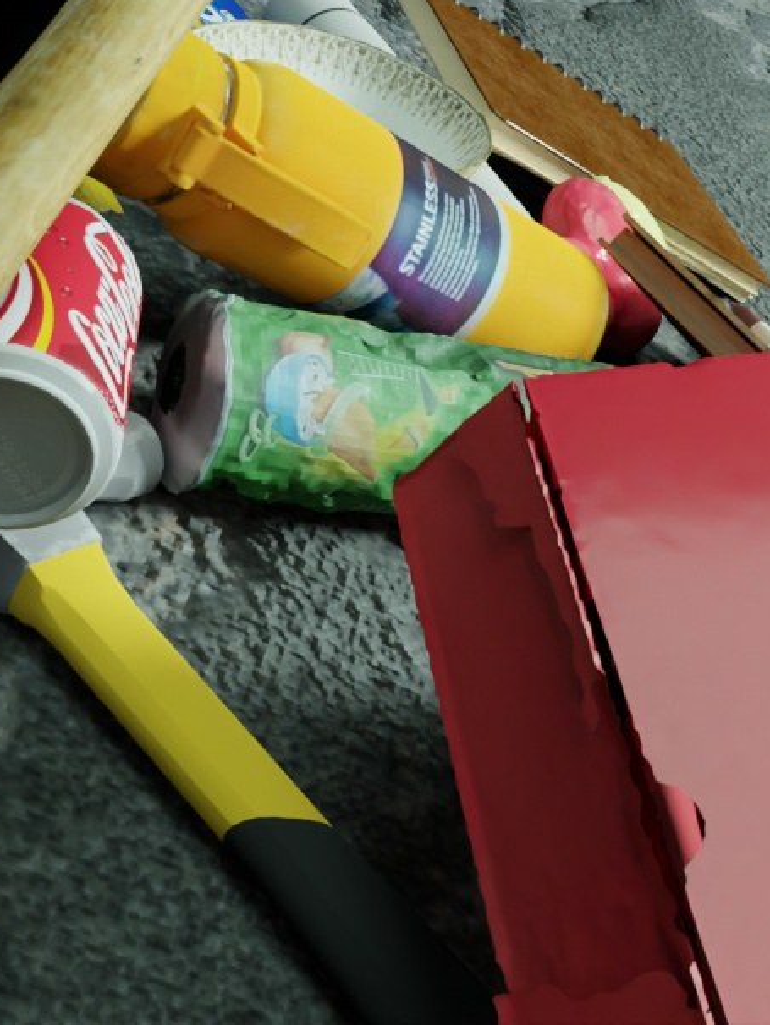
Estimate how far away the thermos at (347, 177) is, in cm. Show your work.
Edge pixels: (151, 82), (596, 354)
Physical size across the line of sight: about 20.0 cm
Apparent size = sqrt((596 - 151)^2 + (354 - 82)^2) = 522 px
Focal length: about 1550 px
Depth = focal length * physical size / apparent size = 1550 * 20.0 / 522 = 59.4 cm
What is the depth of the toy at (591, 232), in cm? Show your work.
Edge pixels: (565, 180), (644, 347)
Physical size across the line of sight: about 9.1 cm
Apparent size = sqrt((644 - 565)^2 + (347 - 180)^2) = 185 px
Depth = focal length * physical size / apparent size = 1550 * 9.1 / 185 = 76.2 cm
